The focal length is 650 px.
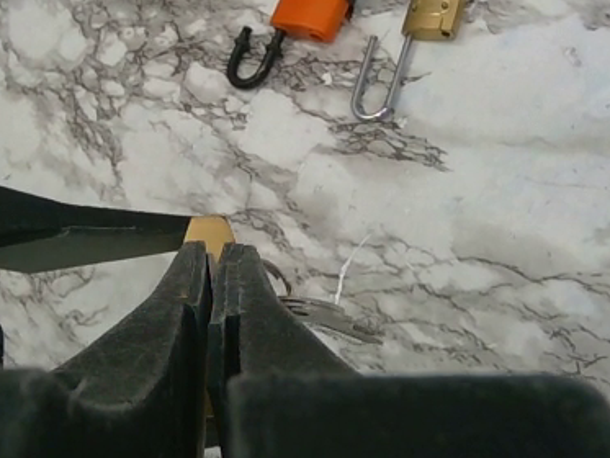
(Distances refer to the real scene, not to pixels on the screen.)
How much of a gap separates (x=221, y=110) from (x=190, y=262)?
280mm

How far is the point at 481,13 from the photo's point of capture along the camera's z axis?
13.76 inches

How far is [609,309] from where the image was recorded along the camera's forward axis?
0.928ft

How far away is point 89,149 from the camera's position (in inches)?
16.61

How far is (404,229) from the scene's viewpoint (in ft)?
1.067

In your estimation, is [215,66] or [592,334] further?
[215,66]

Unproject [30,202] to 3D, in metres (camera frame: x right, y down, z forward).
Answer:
(-0.070, -0.007, 0.159)

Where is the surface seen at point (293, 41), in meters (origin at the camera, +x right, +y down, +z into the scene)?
(-0.007, -0.115, 0.389)

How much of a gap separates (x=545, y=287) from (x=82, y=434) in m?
0.283

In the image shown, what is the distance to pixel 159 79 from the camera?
0.419 m

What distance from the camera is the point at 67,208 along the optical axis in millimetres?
163

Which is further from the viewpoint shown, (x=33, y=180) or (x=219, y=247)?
(x=33, y=180)

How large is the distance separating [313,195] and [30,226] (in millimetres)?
207

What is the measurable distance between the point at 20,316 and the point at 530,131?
1.034 ft

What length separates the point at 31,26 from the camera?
49.1 cm

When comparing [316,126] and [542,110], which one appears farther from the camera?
[316,126]

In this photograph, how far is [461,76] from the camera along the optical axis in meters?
0.342

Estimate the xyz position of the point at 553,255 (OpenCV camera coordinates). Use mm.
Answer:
(109, 11, 297)

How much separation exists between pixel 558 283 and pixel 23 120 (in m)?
0.373

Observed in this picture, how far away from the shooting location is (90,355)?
83 mm

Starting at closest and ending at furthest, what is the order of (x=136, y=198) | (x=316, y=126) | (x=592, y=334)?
(x=592, y=334) → (x=316, y=126) → (x=136, y=198)

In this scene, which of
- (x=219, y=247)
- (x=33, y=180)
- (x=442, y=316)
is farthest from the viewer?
(x=33, y=180)

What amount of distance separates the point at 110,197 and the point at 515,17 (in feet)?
0.851
